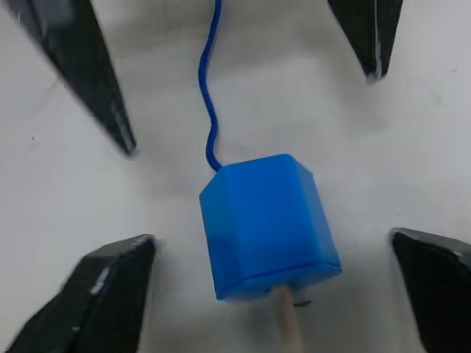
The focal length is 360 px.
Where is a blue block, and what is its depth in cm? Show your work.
Pixel: (267, 228)
Edges: (254, 160), (279, 284)
Span in the image = √((279 - 254)² + (284 - 160)²) = 126 px
Real span ≈ 3.2 cm
Depth = focal length · real span / span in the image = 360 · 3.2 / 126 = 9.1 cm
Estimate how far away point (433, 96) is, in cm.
12.0
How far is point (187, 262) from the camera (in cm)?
10.3
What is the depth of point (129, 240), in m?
0.097
